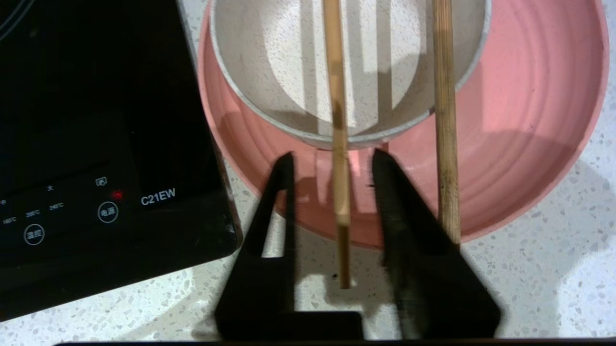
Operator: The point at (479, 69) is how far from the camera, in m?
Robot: approximately 0.177 m
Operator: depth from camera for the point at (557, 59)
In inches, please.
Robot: approximately 6.5 in
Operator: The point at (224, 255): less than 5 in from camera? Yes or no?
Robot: no
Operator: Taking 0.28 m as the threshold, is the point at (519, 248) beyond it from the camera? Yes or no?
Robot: no
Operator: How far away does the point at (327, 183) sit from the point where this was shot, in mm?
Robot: approximately 178 mm
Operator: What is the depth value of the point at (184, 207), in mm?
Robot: approximately 183 mm
